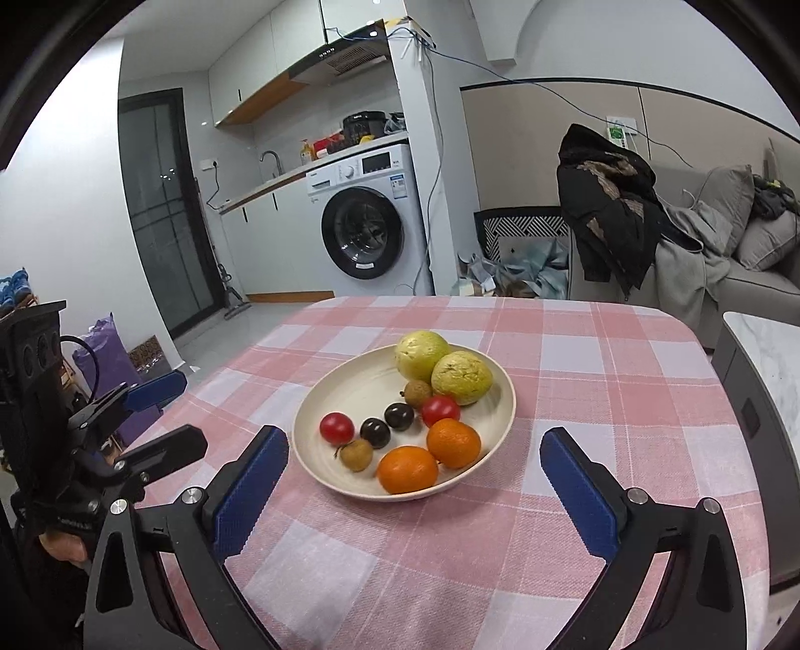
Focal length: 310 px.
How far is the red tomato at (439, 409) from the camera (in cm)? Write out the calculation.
Real span ≈ 3.0 cm
Opposite edges: (421, 414), (457, 405)
Span in pixels = sqrt((457 - 421)^2 + (414 - 405)^2) = 37 px
Distance = focal length * real span / span in pixels = 310 * 3.0 / 37 = 25.1 cm
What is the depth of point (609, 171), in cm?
77.7
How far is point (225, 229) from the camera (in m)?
2.14
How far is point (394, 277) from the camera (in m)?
1.51
